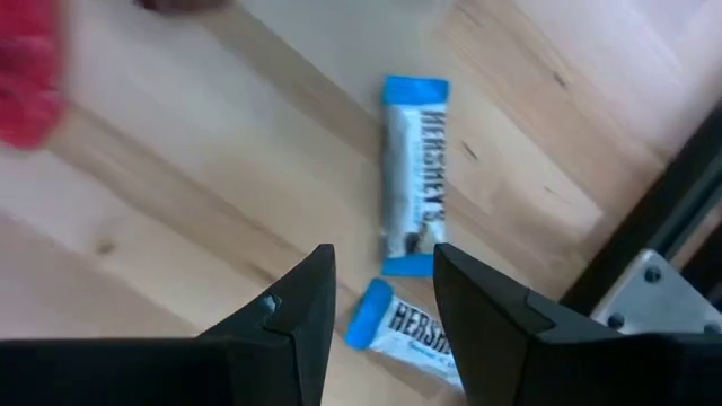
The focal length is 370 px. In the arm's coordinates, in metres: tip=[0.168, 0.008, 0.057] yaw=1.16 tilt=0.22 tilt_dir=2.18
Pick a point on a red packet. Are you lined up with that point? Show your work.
Red packet: at (31, 100)
Going straight down, the gripper lands at: (364, 213)
Offset right in the image ~ -0.137 m
Offset up in the image ~ 0.051 m
Image right, in the arm's axes = (cos(yaw), sin(yaw)) = (cos(1.16), sin(1.16)) = (0.399, 0.917)
Image up, in the arm's axes = (-sin(yaw), cos(yaw)) = (-0.917, 0.399)
Move = offset right * image right + offset up * image up = -0.137 * (0.399, 0.917) + 0.051 * (-0.917, 0.399) = (-0.101, -0.105) m
Goal = tip + move = (0.168, 0.008) + (-0.101, -0.105) = (0.067, -0.097) m
Length of the move = sqrt((-0.101)**2 + (-0.105)**2) = 0.146 m
Lined up (within 0.02 m)? 0.146 >= 0.02, so no
